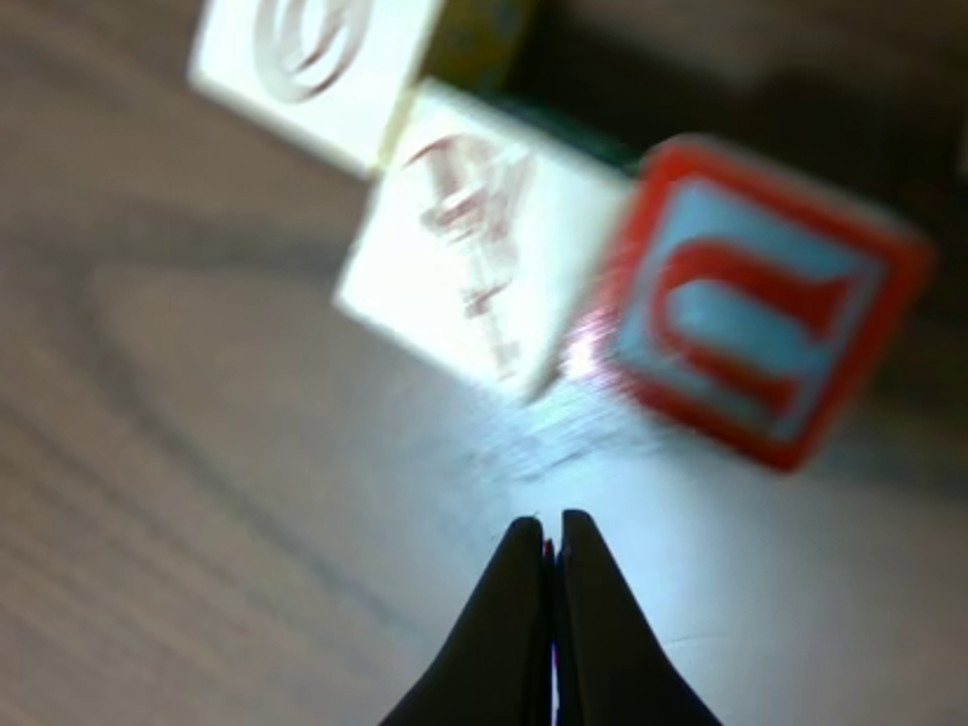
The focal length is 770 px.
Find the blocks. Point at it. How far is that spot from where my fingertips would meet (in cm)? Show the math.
Where the fingertips would meet: at (536, 579), depth: about 9.5 cm
Blocks: at (464, 254), depth: about 9.2 cm
Forward = object depth - fingertip depth = 9.2 - 9.5 = -0.3 cm
Right of the fingertips: about -0.9 cm
Down from the fingertips: about -4.0 cm
Straight-line distance = sqrt(forward^2 + right^2 + down^2) = sqrt((-0.3)^2 + (-0.9)^2 + (-4.0)^2) = 4.1 cm
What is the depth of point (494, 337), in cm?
9.2
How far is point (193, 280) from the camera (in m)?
0.14
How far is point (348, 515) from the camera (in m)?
0.14
